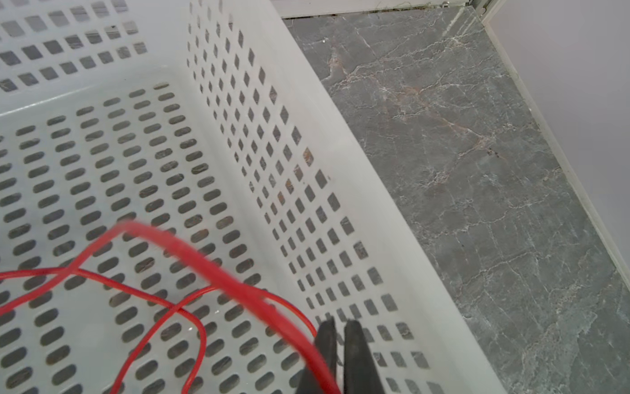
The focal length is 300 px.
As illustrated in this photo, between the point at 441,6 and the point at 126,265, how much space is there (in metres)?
0.364

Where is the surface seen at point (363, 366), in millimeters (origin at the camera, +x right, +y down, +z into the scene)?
(12, 38, 76)

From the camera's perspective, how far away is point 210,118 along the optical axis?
0.206 meters

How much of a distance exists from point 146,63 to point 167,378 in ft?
0.600

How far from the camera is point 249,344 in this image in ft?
0.604

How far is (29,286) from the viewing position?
0.175 meters

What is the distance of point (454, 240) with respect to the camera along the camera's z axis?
0.226m

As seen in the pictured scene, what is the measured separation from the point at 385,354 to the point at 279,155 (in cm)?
9.5

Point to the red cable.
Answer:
(198,260)

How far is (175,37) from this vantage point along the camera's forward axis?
197 millimetres

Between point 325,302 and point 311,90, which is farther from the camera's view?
point 325,302

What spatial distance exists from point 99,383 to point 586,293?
32.7cm

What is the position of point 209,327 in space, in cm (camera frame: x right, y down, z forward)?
(-5.8, 6.8, 18.3)

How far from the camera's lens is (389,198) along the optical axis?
0.110 meters

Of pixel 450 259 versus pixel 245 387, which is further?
pixel 450 259

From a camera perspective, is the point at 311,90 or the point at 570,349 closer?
the point at 311,90

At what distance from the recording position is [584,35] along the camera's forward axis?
10.30 inches

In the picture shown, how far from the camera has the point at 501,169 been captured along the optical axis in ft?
0.823
